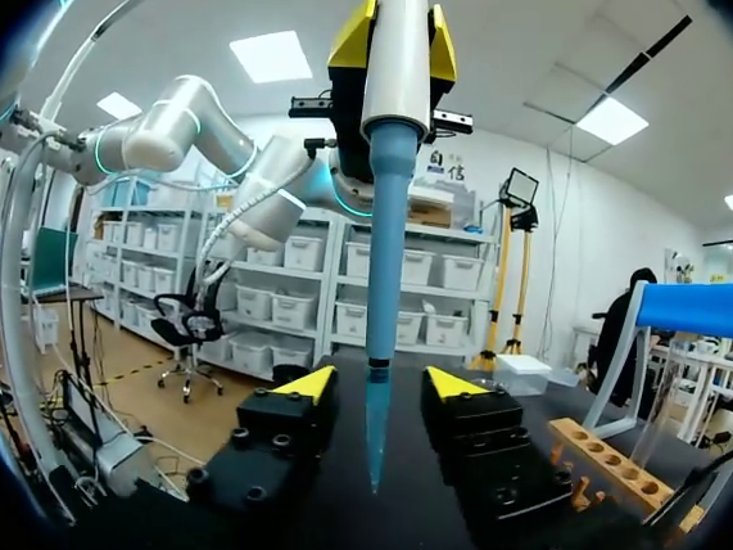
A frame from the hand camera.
The z-distance from the camera to pixel (568, 234) is 7.3 ft.
In this image, the depth of pixel (591, 189) is roughly 7.3 ft.
The camera is separated from pixel (413, 348) by 6.0 ft.
Between pixel (408, 416) and pixel (308, 52), the more distant from the lens is pixel (308, 52).
Of pixel (598, 279) and pixel (349, 168), the lower depth value goes to pixel (349, 168).
A straight line from pixel (308, 52) to pixel (349, 168) would be 7.2 ft long.
